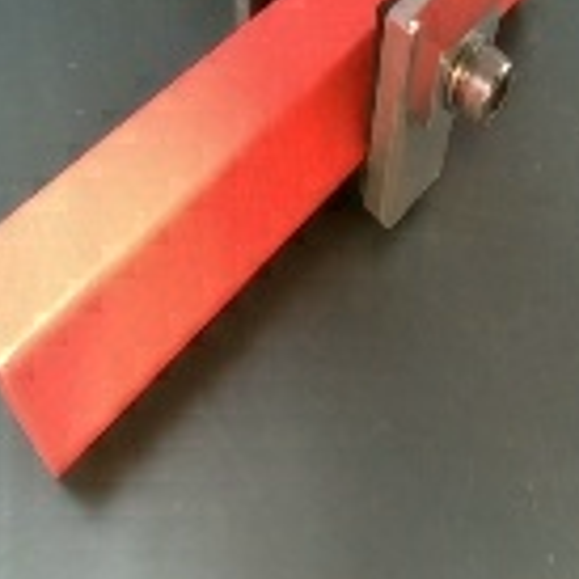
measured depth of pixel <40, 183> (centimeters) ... 15
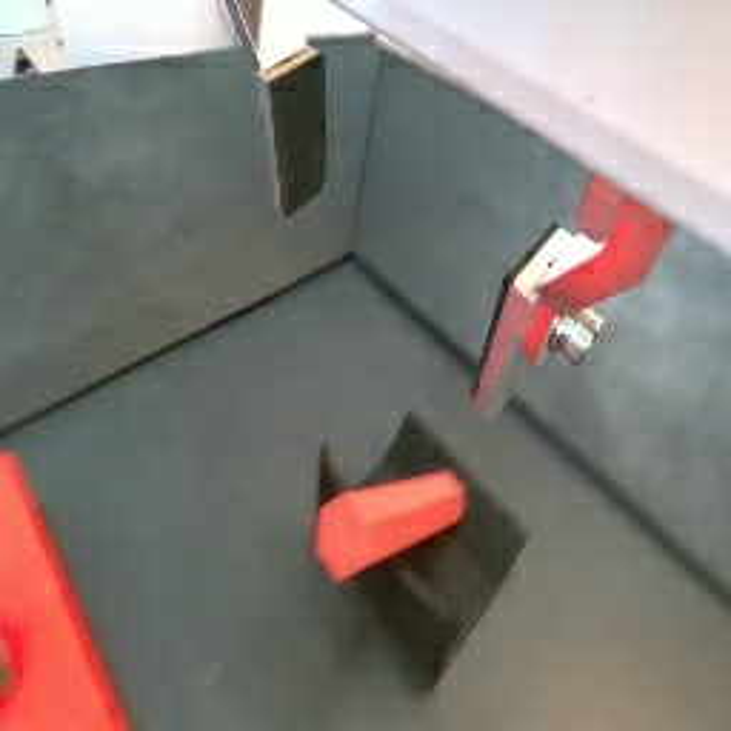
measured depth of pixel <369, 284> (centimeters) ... 55
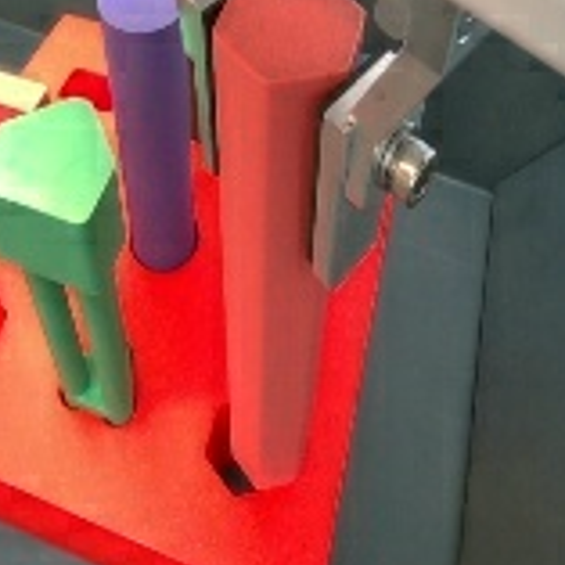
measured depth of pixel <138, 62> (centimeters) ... 21
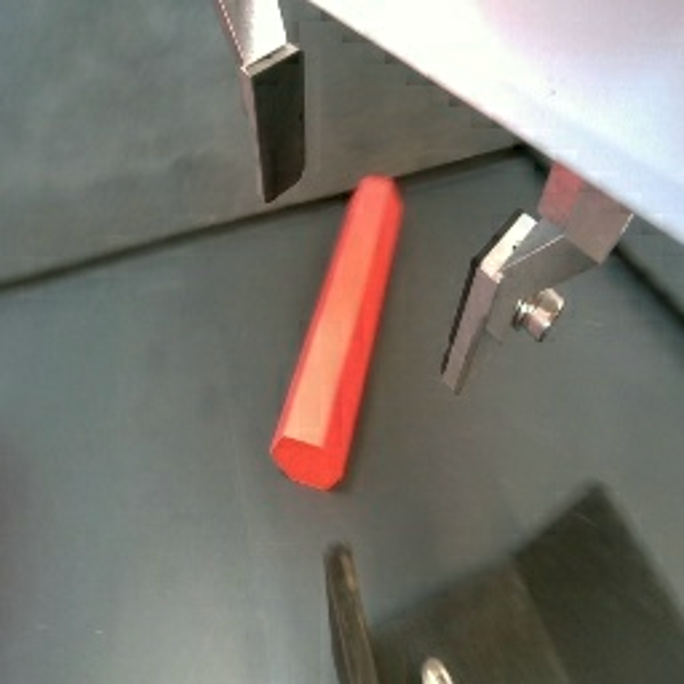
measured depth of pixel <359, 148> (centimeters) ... 30
